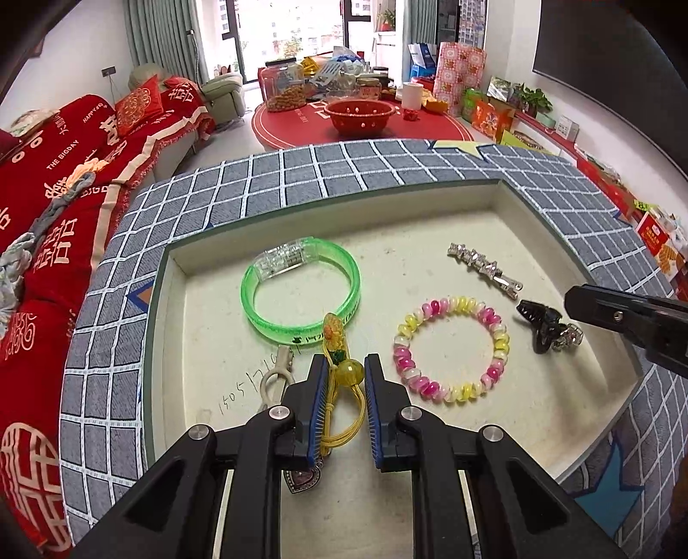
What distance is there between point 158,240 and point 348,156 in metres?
0.236

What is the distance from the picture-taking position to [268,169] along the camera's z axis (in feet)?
0.925

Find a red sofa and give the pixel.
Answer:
(52,172)

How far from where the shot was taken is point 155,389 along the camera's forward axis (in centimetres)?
10.9

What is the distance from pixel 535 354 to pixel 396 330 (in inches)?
3.76

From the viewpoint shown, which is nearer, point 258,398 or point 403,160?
point 258,398

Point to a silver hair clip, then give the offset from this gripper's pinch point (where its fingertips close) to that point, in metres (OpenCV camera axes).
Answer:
(484, 269), offset (0.097, -0.052, 0.039)

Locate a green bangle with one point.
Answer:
(301,297)

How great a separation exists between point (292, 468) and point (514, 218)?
0.805 ft

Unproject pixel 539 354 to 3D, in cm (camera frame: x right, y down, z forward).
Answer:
(12.6, 4.0, 13.7)

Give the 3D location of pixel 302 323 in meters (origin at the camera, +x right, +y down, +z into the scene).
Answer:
(-0.026, 0.017, 0.157)

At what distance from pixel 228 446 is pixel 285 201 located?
0.708 feet

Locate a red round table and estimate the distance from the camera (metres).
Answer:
[297,129], 0.644 metres

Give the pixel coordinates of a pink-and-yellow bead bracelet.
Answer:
(452, 348)

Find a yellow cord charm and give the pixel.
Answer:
(340, 366)

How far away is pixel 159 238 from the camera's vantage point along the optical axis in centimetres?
21.8

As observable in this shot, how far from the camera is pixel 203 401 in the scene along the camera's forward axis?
0.129 metres

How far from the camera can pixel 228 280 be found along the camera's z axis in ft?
0.586

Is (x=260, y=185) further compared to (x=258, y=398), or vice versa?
(x=260, y=185)

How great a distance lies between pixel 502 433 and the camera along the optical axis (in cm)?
6.3

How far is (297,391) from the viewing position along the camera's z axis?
0.093 meters

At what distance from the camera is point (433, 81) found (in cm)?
181.6

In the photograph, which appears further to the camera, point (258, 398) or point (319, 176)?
point (319, 176)
